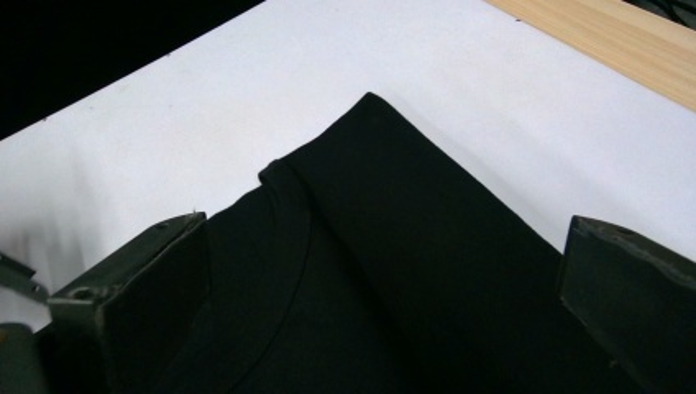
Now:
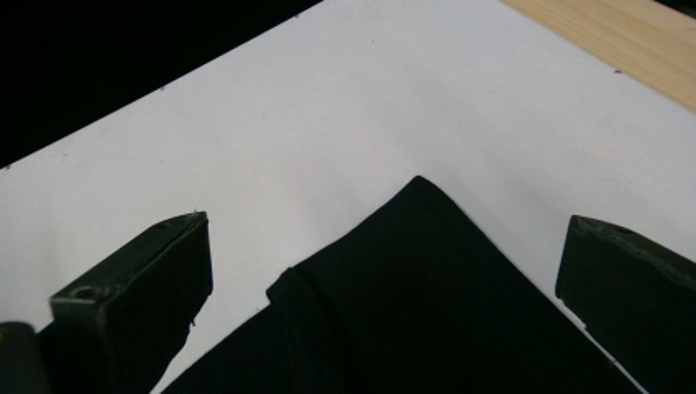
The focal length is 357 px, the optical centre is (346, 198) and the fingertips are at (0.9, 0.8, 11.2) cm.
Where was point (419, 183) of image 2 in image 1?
[370, 98]
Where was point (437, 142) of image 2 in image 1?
[385, 73]
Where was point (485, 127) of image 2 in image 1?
[420, 61]
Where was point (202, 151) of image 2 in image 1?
[203, 96]
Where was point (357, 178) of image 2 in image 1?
[325, 101]
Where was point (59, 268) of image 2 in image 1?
[91, 187]
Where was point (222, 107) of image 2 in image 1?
[217, 64]
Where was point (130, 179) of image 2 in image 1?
[146, 120]
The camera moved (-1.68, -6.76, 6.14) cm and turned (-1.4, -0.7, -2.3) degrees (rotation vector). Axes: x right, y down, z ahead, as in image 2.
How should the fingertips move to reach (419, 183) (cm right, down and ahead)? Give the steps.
In image 1: (370, 98)
Lens distortion: small
With the camera's turn undone = (370, 98) rotated by (1.4, 0.7, 2.3) degrees = (379, 90)
Shift in y = 90 - 183 = -93 px
Pixels from centre = 90 - 198 = -108 px
Depth = (focal length · move down - pixels from centre · move ahead) / shift = (357 · (-6.76) - (-108) · 6.14) / (-93) = (-2413.32 - (-663.12)) / (-93) = -1750.2 / (-93) = 18.8 cm
Right of the camera = (x - centre x) · depth / focal length = (419 - 346) · 18.8 / 357 = 3.8 cm
Down from the camera = (y - centre y) · depth / focal length = (183 - 198) · 18.8 / 357 = -0.8 cm
From the fingertips = (right, down, depth) - fingertips = (3.8, -0.8, 18.8) - (0.9, 0.8, 11.2) = (2.9, -1.6, 7.6) cm
Between the fingers? no
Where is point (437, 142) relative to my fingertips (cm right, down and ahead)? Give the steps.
In image 1: (385, 73)
Lens distortion: small
With the camera's turn undone = (385, 73) rotated by (1.4, 0.7, 2.3) degrees = (395, 65)
Shift in y = 65 - 142 = -77 px
Pixels from centre = 65 - 198 = -133 px
Depth = (focal length · move down - pixels from centre · move ahead) / shift = (357 · (-6.76) - (-133) · 6.14) / (-77) = (-2413.32 - (-816.62)) / (-77) = -1596.7 / (-77) = 20.7 cm
Right of the camera = (x - centre x) · depth / focal length = (437 - 346) · 20.7 / 357 = 5.3 cm
Down from the camera = (y - centre y) · depth / focal length = (142 - 198) · 20.7 / 357 = -3.2 cm
From the fingertips = (right, down, depth) - fingertips = (5.3, -3.2, 20.7) - (0.9, 0.8, 11.2) = (4.4, -4.0, 9.5) cm
Between the fingers? no
